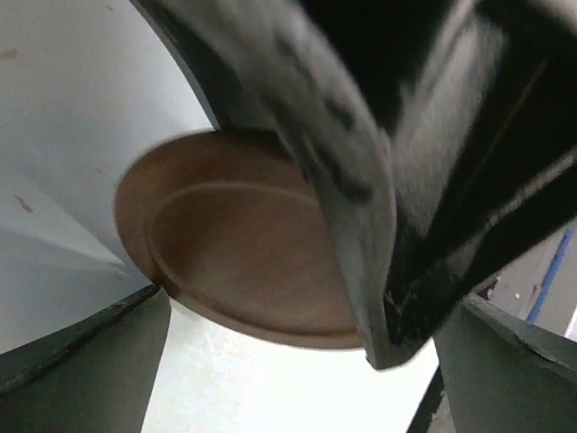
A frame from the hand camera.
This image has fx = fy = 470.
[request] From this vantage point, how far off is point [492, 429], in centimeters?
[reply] 10 cm
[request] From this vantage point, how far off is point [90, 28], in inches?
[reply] 5 in
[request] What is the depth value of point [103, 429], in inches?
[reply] 4 in
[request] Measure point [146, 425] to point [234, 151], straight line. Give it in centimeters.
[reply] 12 cm
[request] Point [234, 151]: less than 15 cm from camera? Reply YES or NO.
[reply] YES
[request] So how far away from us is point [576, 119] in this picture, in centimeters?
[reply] 6 cm
